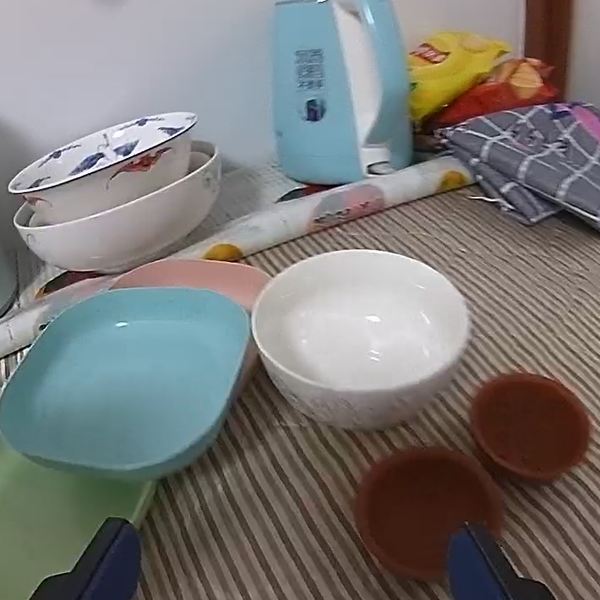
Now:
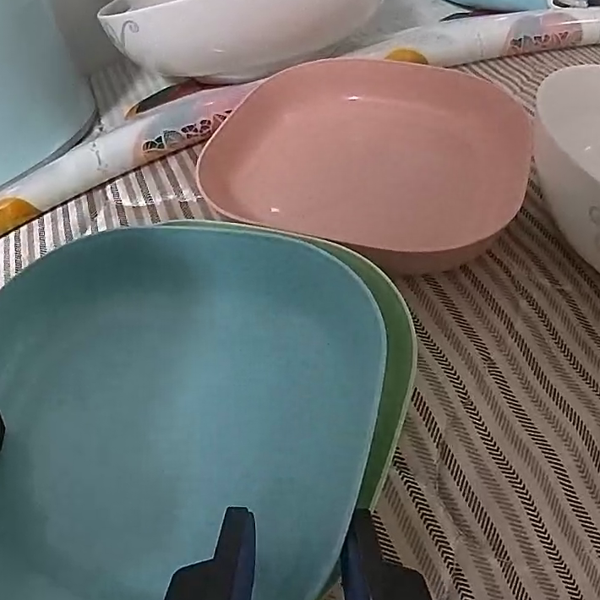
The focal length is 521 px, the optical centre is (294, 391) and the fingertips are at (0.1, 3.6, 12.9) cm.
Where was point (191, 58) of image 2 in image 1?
[76, 261]
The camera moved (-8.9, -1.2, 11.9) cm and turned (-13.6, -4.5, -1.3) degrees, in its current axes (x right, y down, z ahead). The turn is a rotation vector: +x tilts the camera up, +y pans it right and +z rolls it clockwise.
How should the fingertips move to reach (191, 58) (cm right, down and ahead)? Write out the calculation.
Match in image 1: (76, 261)
Lens distortion: too large to triangulate
Estimated depth ~ 24.6 cm
Right of the camera ~ -5.8 cm
Down from the camera ~ -18.8 cm
Offset = (right, down, depth) - fingertips = (-5.8, -18.8, 24.6) - (0.1, 3.6, 12.9) = (-5.9, -22.4, 11.7) cm
Between the fingers? no
